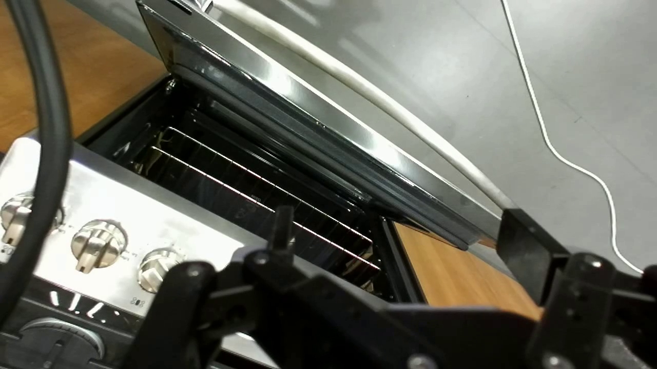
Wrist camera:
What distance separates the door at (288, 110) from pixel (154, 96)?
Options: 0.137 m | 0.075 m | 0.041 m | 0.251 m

0.251 m

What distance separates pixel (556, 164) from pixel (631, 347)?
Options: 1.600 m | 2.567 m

1.600 m

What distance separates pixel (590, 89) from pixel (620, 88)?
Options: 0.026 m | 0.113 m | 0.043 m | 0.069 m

0.113 m

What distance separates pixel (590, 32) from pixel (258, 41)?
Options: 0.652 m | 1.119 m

1.119 m

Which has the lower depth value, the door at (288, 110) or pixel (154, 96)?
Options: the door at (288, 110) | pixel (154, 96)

the door at (288, 110)

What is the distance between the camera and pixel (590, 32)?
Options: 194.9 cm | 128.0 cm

128.0 cm

